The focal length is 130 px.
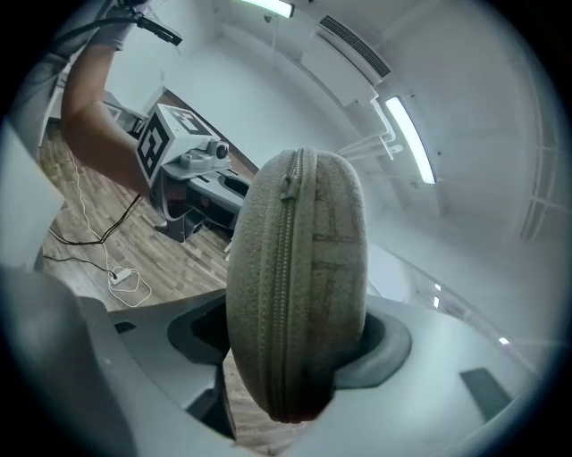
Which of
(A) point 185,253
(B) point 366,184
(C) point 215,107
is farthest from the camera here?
(B) point 366,184

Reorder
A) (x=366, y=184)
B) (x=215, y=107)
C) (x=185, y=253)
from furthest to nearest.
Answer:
(x=366, y=184) > (x=215, y=107) > (x=185, y=253)

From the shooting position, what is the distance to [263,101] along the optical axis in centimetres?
208.4

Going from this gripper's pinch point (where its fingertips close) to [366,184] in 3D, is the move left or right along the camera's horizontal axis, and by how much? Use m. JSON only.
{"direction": "right", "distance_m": 1.919}

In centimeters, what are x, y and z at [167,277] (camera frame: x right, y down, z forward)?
(-123.5, 56.3, 110.2)

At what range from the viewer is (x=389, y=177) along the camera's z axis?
83.73 inches

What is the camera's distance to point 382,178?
2.494m

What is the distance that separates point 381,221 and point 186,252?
13.252 ft

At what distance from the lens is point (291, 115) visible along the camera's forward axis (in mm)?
2241

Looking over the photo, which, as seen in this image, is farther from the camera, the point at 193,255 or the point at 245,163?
the point at 245,163

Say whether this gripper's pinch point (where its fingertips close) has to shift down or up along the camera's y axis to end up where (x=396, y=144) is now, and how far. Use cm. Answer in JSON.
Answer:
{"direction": "up", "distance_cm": 109.5}

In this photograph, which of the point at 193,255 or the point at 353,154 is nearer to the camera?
the point at 193,255

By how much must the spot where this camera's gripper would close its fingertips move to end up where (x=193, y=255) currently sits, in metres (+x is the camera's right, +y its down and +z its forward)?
(-1.250, 0.387, 1.520)

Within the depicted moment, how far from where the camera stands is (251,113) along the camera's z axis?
2170mm

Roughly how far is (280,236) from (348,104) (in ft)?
7.238

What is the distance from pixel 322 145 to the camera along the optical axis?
8.244 feet

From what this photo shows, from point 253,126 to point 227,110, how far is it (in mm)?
649

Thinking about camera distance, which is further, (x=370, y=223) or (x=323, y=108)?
(x=370, y=223)

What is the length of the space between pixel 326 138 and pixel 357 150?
0.758 metres

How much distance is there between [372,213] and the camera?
304.5cm

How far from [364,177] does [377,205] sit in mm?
842

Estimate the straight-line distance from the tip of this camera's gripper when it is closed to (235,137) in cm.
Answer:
301.2

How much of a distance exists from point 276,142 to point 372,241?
3088 mm

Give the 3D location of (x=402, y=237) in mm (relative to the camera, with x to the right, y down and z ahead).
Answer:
(2453, 293, 2283)

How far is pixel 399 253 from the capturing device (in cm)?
217.0

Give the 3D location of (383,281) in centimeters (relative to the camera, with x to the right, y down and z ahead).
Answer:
(337.3, 197.5, 379.3)

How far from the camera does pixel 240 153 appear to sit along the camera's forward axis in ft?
8.317
